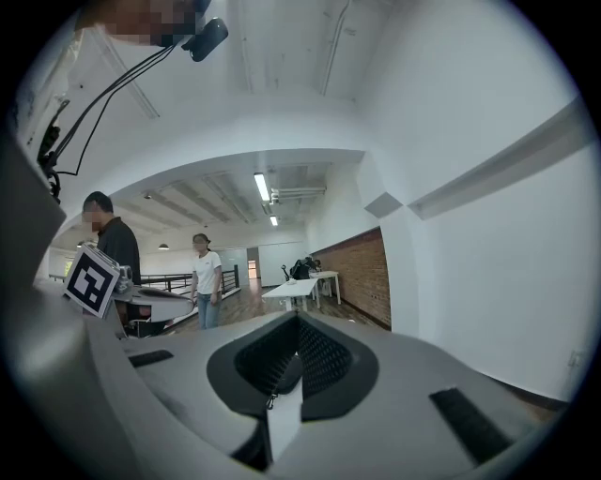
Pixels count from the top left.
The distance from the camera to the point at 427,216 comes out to 3.2 ft.
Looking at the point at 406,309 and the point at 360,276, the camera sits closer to the point at 406,309.
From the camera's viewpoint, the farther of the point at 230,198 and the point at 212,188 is the point at 230,198.
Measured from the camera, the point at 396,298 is 3.8 ft away.
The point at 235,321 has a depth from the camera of 7.8 ft.
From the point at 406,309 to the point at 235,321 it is 9.1 ft.
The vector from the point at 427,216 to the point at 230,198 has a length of 14.3 ft.
